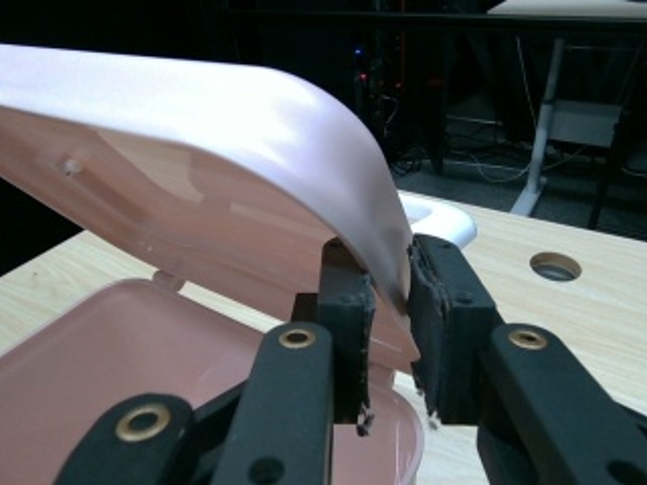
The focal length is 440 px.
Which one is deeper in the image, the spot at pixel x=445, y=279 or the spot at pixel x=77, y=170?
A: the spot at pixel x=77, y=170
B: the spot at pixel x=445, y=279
A: the spot at pixel x=77, y=170
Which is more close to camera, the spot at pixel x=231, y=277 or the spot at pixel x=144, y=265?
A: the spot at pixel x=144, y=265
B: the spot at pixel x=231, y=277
B: the spot at pixel x=231, y=277
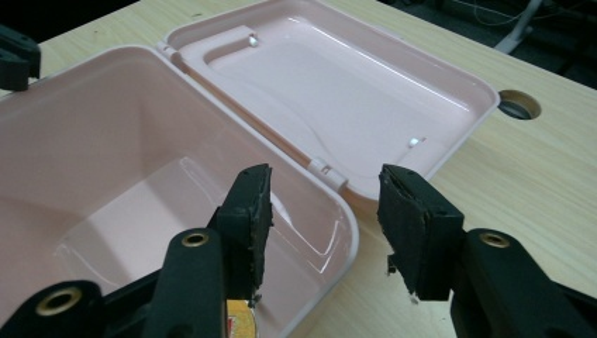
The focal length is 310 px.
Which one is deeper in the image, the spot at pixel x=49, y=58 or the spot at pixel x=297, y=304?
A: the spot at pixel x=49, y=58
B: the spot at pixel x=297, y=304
A: the spot at pixel x=49, y=58
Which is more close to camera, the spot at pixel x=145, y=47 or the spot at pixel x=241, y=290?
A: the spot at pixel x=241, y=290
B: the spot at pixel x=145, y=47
A: the spot at pixel x=241, y=290
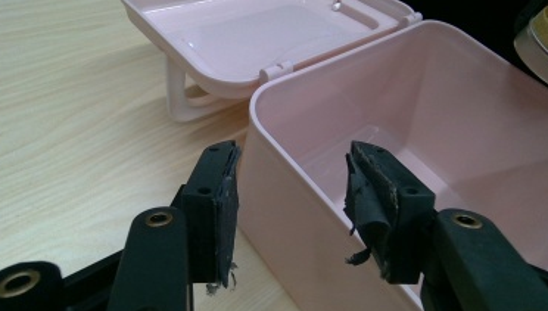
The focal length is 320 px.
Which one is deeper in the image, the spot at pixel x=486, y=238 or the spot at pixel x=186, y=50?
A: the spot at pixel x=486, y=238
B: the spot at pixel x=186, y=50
B: the spot at pixel x=186, y=50
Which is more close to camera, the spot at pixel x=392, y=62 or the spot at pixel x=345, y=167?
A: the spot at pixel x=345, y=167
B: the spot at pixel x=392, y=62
B: the spot at pixel x=392, y=62
